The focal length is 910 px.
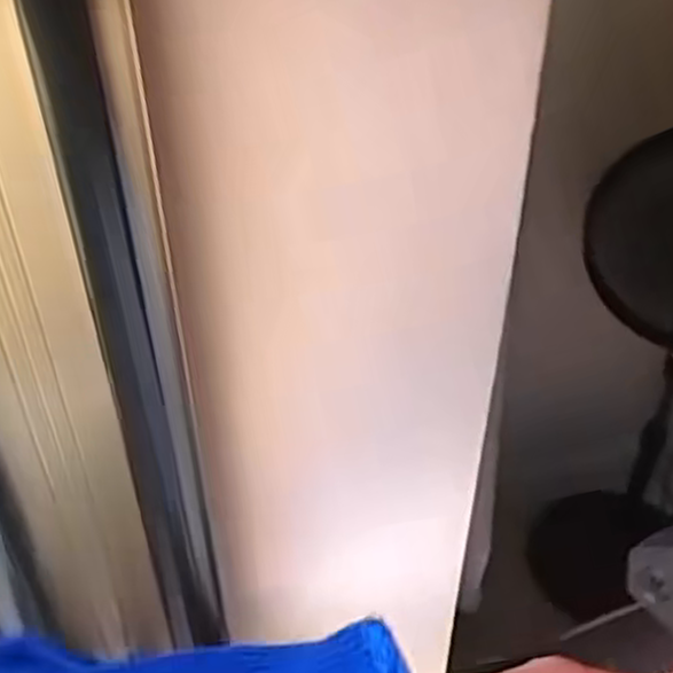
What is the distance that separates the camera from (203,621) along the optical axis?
0.435 metres

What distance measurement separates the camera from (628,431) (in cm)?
224.7

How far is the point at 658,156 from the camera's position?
4.367 feet

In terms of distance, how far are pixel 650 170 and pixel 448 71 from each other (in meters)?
0.866

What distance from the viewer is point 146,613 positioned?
0.422 metres

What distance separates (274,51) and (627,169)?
3.058 ft

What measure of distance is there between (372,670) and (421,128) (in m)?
0.524

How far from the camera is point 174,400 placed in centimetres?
41.6

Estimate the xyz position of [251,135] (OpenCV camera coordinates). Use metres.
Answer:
(-0.053, -0.124, 0.587)

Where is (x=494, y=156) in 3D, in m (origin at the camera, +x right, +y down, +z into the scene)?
(0.110, -0.123, 0.651)

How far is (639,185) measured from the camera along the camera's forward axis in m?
1.350

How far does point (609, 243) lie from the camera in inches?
53.85

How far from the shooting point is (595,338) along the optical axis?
1703 mm

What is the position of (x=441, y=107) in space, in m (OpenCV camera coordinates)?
(0.067, -0.144, 0.599)

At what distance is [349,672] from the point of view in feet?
0.411
